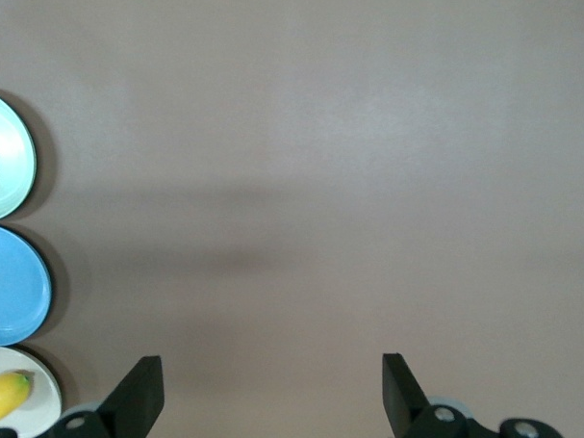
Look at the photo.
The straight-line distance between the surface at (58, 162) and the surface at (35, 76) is 0.13 m.
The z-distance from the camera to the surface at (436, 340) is 0.58 m.
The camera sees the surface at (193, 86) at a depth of 0.54 m.
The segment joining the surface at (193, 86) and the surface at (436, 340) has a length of 0.53 m.
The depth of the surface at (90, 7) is 0.53 m.
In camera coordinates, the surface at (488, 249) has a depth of 0.55 m.
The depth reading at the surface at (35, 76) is 0.55 m.
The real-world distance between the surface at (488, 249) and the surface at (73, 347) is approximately 0.68 m.
